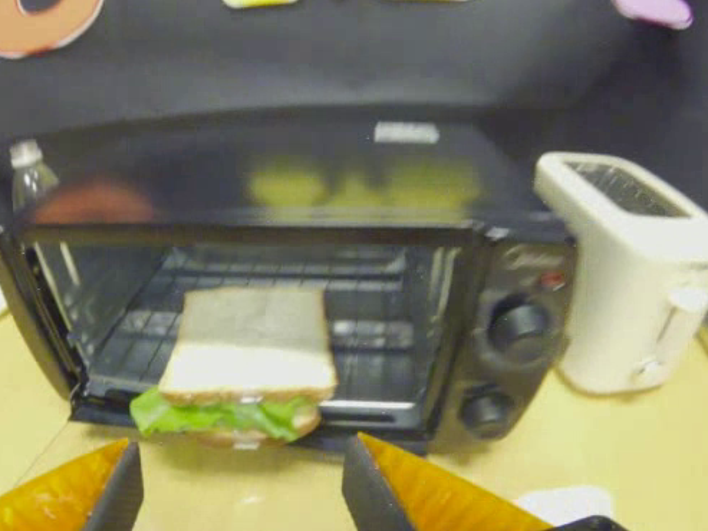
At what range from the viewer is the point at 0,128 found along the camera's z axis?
564 millimetres

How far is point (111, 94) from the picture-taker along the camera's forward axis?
56.7 centimetres

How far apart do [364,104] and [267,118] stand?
0.14 m

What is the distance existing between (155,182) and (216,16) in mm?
409

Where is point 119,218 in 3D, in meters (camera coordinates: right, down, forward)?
(-0.127, -0.030, 0.229)

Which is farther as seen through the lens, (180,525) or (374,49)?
(374,49)

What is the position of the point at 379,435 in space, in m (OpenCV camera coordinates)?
(0.023, 0.127, 0.290)

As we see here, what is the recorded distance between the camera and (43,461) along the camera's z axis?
267 mm

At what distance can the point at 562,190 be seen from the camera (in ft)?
1.37

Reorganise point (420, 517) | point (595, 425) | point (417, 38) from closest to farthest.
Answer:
point (420, 517)
point (595, 425)
point (417, 38)

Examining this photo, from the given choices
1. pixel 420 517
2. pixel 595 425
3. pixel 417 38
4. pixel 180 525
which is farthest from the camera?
pixel 417 38

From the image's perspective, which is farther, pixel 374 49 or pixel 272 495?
pixel 374 49

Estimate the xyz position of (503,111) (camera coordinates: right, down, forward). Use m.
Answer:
(0.232, -0.248, 0.622)

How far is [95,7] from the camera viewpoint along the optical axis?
1.628ft

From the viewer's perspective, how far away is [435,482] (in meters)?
0.12

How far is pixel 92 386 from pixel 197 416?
0.332ft

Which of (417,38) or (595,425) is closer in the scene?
(595,425)

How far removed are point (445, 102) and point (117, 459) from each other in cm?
63.2

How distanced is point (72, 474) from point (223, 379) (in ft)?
0.56

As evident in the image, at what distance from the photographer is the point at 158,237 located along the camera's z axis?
0.23 m

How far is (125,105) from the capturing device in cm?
57.7

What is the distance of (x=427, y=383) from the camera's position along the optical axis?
0.944 ft

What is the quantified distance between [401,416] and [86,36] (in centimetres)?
68.2
